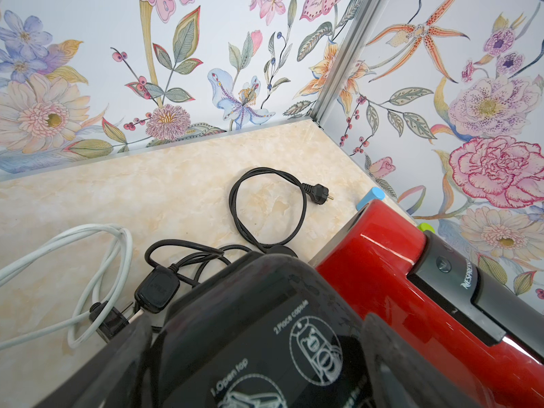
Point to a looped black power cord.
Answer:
[267, 208]

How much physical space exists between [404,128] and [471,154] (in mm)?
144

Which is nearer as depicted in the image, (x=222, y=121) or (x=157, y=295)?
(x=157, y=295)

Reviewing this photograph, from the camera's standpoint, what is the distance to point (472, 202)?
0.528 m

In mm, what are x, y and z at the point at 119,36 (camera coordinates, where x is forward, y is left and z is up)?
(307, 217, 223)

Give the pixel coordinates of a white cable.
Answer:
[127, 254]

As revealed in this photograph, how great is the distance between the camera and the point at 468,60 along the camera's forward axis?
0.463 m

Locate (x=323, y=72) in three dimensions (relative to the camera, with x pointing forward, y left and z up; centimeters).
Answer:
(63.3, -13.8, 34.0)

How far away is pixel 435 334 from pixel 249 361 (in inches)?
7.34

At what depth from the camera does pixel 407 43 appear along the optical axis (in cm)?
52.7

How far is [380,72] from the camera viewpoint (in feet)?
1.918

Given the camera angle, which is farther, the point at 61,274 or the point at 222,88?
the point at 222,88

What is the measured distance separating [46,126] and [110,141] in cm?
9.0

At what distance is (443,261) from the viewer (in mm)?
200

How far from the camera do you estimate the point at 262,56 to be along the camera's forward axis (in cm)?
48.0

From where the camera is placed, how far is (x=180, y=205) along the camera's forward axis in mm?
383

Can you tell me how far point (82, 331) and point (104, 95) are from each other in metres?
0.317

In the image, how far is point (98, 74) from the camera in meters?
0.321

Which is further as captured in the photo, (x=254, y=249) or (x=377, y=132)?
(x=377, y=132)
